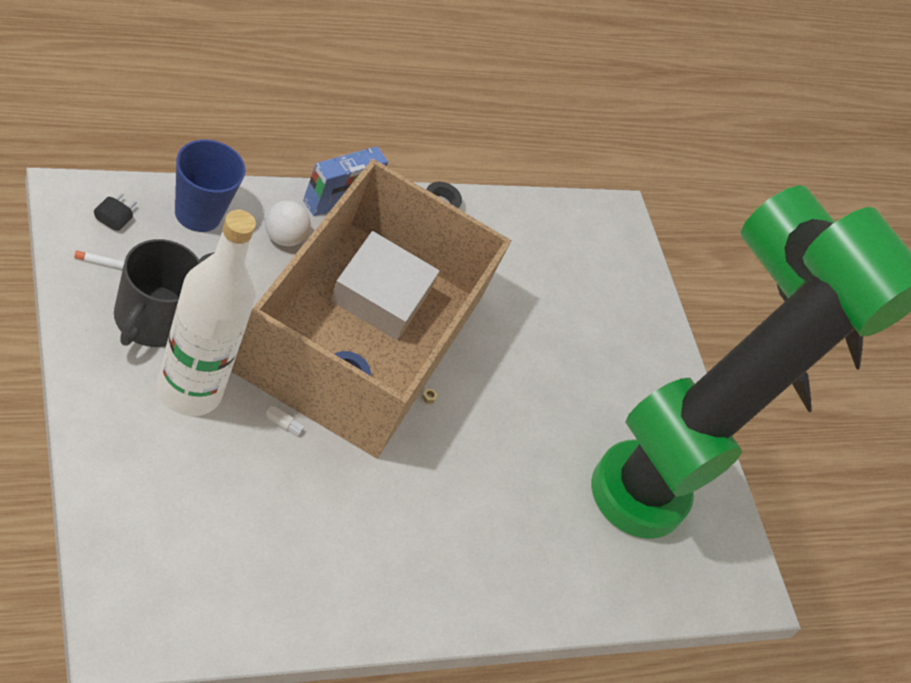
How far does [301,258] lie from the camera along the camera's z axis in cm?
174.6

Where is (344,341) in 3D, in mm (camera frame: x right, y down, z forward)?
(-134, -1, 1838)

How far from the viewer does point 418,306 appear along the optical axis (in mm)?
1879

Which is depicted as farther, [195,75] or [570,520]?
[195,75]

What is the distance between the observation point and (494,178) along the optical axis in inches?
135.54

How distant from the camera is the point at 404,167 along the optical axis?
11.076 feet

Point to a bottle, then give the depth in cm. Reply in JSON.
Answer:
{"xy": [209, 323], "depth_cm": 157.6}

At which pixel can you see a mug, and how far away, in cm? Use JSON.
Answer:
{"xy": [155, 279], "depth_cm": 178.7}

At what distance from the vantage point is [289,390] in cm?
173.9

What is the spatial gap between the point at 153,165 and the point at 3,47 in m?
0.42

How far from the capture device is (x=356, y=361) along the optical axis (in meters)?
1.80

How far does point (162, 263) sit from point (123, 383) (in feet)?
0.50

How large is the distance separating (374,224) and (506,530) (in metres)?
0.44

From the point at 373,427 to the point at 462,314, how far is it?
0.559 ft

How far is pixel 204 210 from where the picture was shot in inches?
71.95

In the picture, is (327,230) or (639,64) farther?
(639,64)

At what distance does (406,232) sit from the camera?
1.92 m

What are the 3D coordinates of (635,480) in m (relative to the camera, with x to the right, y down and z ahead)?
(0.211, 0.163, 1.774)

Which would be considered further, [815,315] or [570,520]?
[570,520]
